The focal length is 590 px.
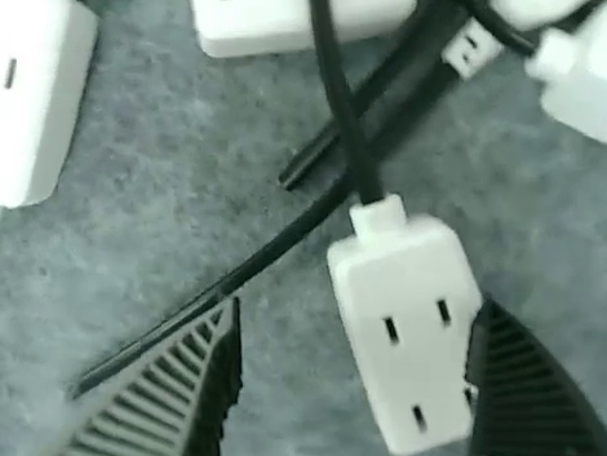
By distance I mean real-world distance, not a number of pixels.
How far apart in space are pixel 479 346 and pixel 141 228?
0.073 m

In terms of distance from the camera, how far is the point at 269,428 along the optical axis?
0.450 ft

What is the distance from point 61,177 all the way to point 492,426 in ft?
0.315

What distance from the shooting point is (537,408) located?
0.083 metres

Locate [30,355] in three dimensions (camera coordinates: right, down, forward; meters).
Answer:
(-0.062, 0.029, 0.133)

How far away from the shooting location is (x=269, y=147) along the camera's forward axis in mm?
123

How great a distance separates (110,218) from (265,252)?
0.034 meters

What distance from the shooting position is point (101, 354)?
133 millimetres

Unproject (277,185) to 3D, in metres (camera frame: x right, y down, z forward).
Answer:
(-0.006, -0.009, 0.125)

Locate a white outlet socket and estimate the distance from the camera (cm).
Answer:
(406,333), 10.8 cm

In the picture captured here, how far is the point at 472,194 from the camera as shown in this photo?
4.86 inches

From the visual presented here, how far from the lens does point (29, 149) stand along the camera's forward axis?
0.112 meters

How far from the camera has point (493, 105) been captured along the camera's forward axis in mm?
120

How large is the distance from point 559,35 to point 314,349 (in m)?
0.081

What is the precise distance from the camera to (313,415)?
0.447 ft
